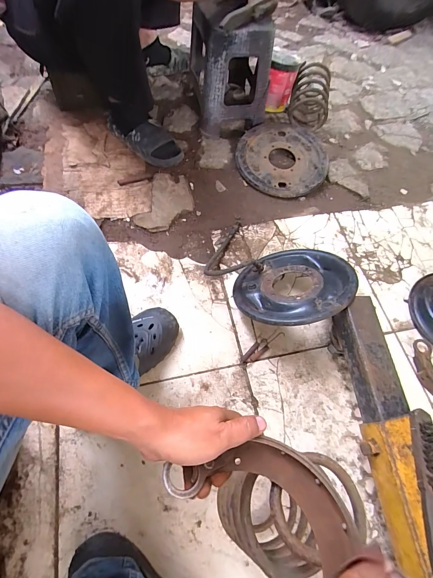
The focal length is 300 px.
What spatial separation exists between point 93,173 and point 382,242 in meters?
0.890

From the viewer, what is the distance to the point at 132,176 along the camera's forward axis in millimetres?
910

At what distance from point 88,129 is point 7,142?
0.764 ft

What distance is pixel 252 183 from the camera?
36.64 inches

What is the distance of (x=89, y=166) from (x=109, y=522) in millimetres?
885

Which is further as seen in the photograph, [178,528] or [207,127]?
[207,127]

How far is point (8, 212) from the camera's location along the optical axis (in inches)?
9.99

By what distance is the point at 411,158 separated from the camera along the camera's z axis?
3.428ft

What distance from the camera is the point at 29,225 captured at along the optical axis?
0.255m

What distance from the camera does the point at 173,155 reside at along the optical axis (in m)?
0.917

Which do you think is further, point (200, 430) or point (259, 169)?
point (259, 169)

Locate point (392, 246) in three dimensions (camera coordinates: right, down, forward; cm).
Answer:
(51.7, -12.4, 87.0)

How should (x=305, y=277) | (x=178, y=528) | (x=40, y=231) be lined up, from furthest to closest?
1. (x=305, y=277)
2. (x=178, y=528)
3. (x=40, y=231)

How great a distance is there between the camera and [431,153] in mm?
1076

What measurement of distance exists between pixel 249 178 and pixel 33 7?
2.053ft

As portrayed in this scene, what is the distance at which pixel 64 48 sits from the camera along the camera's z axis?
678mm

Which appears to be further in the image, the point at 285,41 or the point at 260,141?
the point at 285,41

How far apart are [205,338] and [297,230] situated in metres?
0.424

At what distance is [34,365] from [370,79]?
155.7 cm

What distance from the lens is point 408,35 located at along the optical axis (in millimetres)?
1415

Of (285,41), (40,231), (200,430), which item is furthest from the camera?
(285,41)

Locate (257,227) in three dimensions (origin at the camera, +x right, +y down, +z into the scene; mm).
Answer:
(123, -183, 876)

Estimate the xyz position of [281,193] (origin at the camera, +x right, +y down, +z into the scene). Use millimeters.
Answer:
(202, -298, 921)
